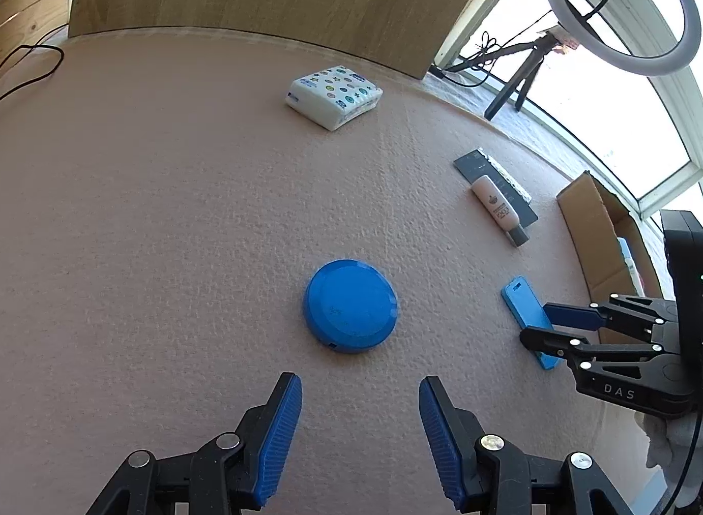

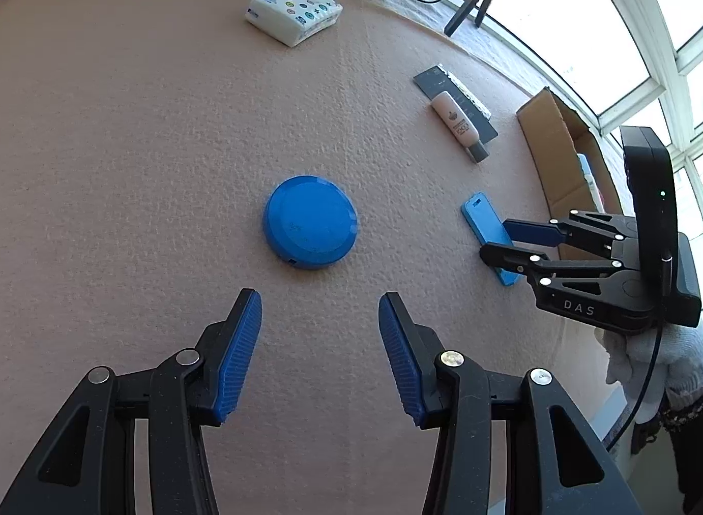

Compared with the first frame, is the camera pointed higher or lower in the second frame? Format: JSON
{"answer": "lower"}
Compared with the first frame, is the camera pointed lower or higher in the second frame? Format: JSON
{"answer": "lower"}
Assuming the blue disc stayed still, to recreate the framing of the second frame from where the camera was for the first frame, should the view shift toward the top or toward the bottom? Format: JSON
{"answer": "toward the bottom"}
